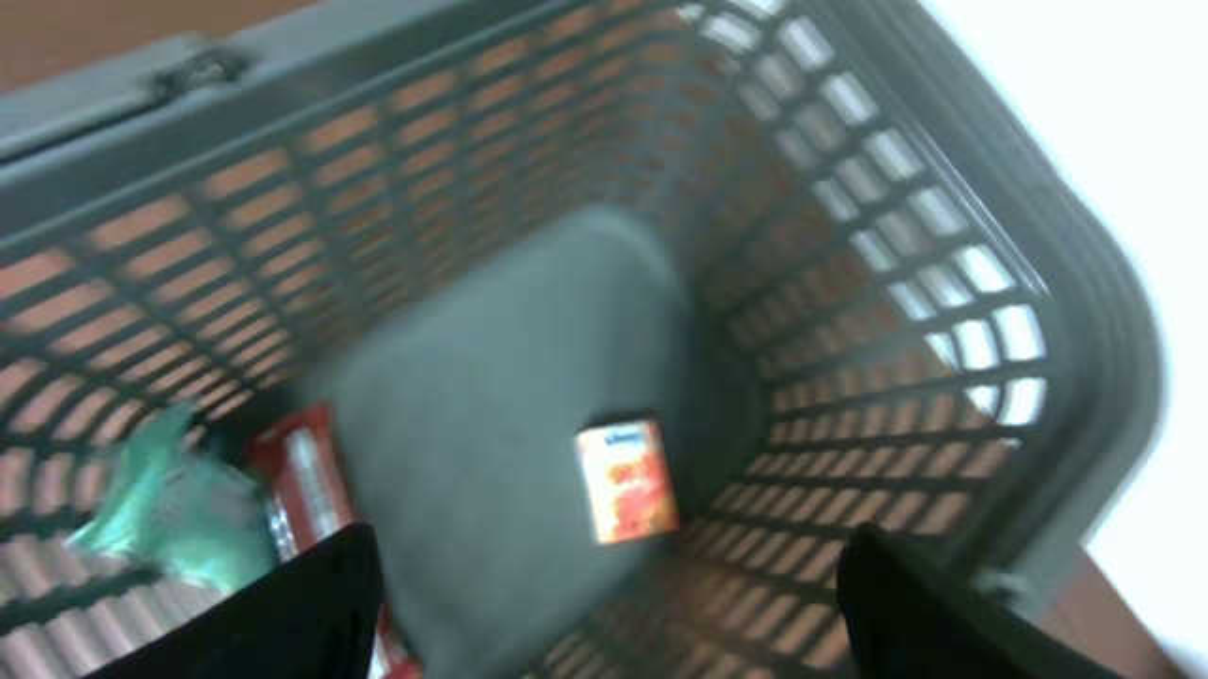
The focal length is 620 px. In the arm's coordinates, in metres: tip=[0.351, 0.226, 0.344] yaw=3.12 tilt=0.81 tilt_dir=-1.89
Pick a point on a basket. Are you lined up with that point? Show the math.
Basket: pixel (504, 219)
Going straight down, the gripper lands at: (458, 537)
Gap right in the image ≈ 0.008 m
Gap up in the image ≈ 0.192 m
Image right, in the arm's axes = (cos(yaw), sin(yaw)) = (cos(3.12), sin(3.12)) = (-1.000, 0.022)
Image up, in the arm's axes = (-sin(yaw), cos(yaw)) = (-0.022, -1.000)
Move = gap right × image right + gap up × image up = 0.008 × (-1.000, 0.022) + 0.192 × (-0.022, -1.000) = (-0.012, -0.192) m
Target = tip + move = (0.351, 0.226) + (-0.012, -0.192) = (0.339, 0.034) m
Length of the move = √((-0.012)² + (-0.192)²) = 0.192 m
Lined up (within 0.02 m)? 0.192 ≥ 0.02, so no
